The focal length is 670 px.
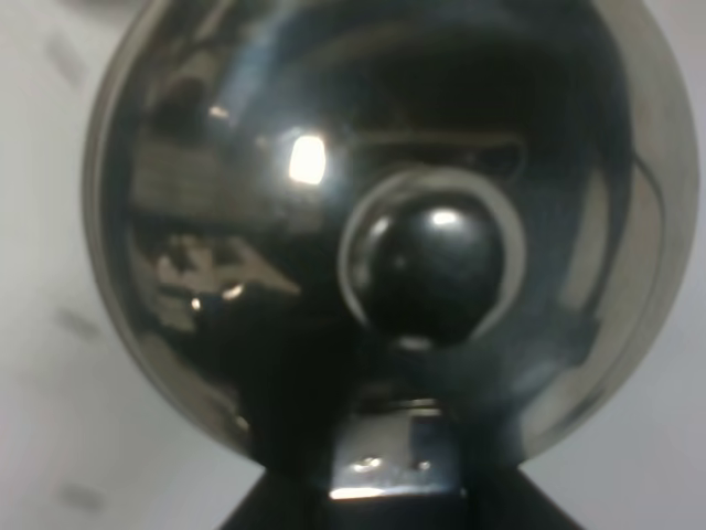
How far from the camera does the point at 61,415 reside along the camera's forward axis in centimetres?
27.8

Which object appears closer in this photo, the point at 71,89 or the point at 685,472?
the point at 71,89

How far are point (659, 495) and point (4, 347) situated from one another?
297 mm

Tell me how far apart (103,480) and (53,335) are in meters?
0.078

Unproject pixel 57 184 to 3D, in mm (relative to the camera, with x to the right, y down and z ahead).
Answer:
(-108, -30, 247)

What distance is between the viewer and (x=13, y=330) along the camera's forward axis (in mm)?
253

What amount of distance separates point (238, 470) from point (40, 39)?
232 millimetres

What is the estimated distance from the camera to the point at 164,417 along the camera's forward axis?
31.5cm

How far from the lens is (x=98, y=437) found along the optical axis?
0.294m

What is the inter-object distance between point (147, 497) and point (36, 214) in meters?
0.150

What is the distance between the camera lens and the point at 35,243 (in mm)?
248

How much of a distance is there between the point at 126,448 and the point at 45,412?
0.149 feet

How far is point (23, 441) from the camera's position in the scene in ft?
0.884

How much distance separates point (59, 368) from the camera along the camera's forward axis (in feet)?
0.887

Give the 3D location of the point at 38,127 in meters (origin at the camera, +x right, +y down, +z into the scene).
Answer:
(-0.110, -0.048, 0.235)

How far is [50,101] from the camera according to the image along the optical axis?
235 mm

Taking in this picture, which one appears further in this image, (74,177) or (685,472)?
(685,472)

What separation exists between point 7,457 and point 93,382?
42mm

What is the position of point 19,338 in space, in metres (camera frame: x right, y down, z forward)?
(-0.126, 0.027, 0.255)

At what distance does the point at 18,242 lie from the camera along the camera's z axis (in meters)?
0.244
